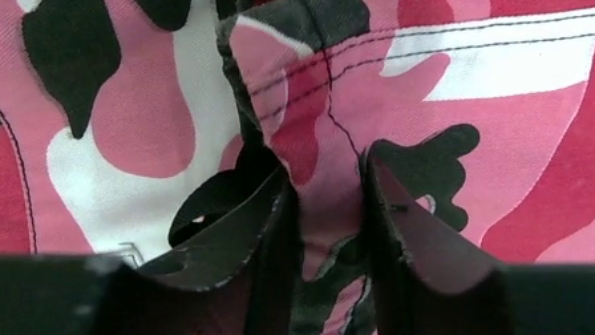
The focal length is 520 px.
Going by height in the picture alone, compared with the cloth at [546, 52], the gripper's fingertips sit lower.
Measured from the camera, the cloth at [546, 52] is 15 cm away.
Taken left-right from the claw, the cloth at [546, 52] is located 6 cm right.
